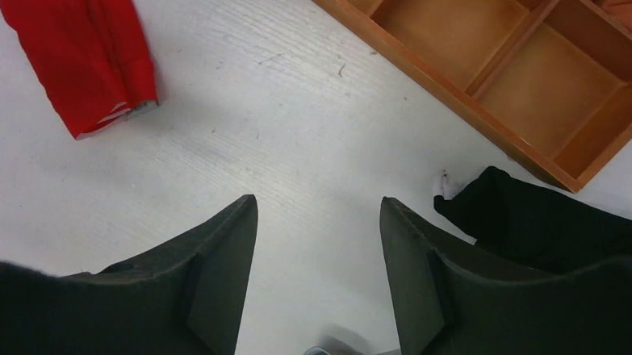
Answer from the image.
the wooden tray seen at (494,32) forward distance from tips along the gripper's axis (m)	0.154
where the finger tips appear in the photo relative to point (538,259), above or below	above
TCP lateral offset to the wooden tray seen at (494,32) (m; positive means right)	0.128
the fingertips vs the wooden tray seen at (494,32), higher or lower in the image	lower
